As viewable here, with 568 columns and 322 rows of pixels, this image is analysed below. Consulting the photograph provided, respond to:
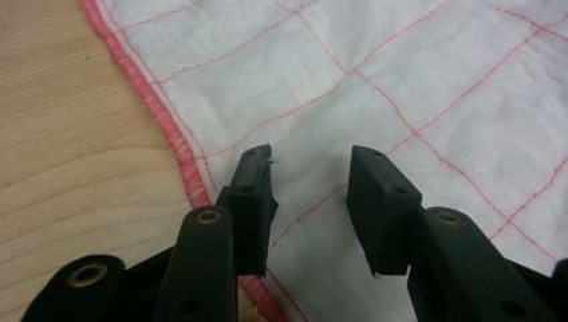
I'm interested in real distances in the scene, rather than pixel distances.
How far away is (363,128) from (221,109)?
63 mm

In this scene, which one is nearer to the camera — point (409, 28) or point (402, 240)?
point (402, 240)

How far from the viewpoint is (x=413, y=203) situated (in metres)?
0.07

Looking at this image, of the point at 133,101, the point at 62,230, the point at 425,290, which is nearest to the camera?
the point at 425,290

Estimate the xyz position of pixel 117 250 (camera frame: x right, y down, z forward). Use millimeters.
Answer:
(-60, 32, 104)

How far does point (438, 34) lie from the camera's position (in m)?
0.15

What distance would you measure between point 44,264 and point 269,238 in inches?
3.17

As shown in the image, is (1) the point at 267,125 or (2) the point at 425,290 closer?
(2) the point at 425,290

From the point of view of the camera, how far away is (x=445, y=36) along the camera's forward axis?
147mm

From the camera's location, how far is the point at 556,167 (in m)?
0.11

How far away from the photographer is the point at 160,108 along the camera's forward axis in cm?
13.1

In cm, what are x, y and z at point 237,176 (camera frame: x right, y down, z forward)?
(-1.3, 0.4, 7.9)

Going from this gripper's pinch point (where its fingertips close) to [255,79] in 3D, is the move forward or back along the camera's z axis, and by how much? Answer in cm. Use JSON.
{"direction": "forward", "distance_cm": 2.4}

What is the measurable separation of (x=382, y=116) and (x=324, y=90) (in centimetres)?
2.8

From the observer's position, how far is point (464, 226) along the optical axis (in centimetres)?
6.3

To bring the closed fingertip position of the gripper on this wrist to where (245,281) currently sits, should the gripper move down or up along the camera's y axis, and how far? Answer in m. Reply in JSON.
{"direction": "down", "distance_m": 0.030}

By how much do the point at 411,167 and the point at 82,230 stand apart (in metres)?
0.13

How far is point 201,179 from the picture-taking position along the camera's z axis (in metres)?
0.12

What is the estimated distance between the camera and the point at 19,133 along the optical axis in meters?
0.13

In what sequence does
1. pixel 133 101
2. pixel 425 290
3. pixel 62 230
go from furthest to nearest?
1. pixel 133 101
2. pixel 62 230
3. pixel 425 290

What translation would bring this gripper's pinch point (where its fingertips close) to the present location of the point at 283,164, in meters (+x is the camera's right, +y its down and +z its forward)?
(-0.010, -0.006, 0.005)

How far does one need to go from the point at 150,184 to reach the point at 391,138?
101 millimetres

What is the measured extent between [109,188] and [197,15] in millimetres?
104

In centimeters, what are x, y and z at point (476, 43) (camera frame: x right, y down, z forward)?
(9.7, -5.9, 14.5)

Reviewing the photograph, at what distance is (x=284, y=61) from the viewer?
0.468 feet

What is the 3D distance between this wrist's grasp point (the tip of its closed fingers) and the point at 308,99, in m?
0.04

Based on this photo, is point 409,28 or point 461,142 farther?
point 409,28
